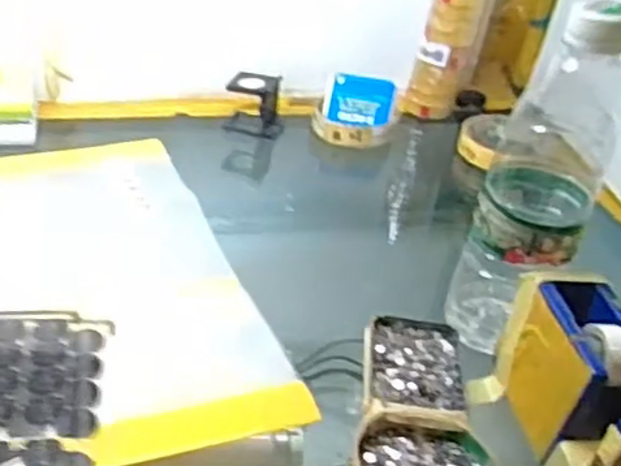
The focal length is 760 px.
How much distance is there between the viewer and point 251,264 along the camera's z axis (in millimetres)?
924

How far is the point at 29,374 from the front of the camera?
46.3 centimetres

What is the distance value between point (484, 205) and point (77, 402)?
28.5 centimetres

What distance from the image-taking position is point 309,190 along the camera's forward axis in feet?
2.83

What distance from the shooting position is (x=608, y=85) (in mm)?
467

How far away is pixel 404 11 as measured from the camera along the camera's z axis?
0.86m

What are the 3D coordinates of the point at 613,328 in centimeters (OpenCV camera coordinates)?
(16.6, 5.7, 46.3)

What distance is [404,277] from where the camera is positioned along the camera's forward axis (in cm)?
93.5

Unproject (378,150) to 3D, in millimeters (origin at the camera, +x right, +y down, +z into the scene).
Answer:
(62, -82, 825)

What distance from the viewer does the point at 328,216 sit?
2.912 feet

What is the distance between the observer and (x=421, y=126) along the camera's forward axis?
0.89 meters

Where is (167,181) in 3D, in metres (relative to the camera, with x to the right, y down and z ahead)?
(-0.134, -0.046, 0.685)

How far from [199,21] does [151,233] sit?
331 mm

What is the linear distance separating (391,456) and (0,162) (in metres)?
0.48

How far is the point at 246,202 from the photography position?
91.1 centimetres
